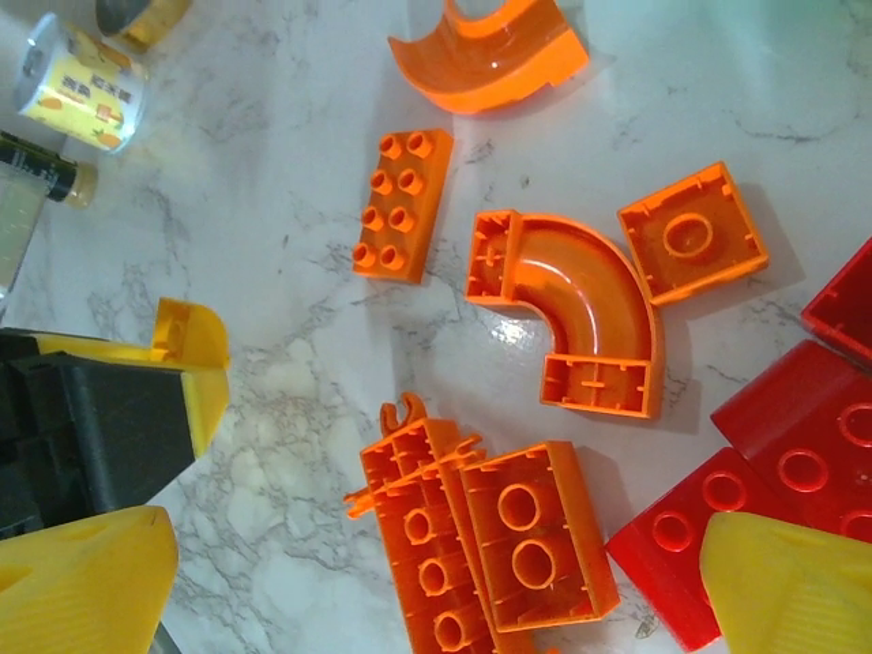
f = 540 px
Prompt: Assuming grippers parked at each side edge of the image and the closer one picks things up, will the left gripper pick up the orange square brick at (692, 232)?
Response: no

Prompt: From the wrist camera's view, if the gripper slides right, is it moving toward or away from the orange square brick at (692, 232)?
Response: toward

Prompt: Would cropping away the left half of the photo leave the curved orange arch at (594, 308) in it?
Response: yes

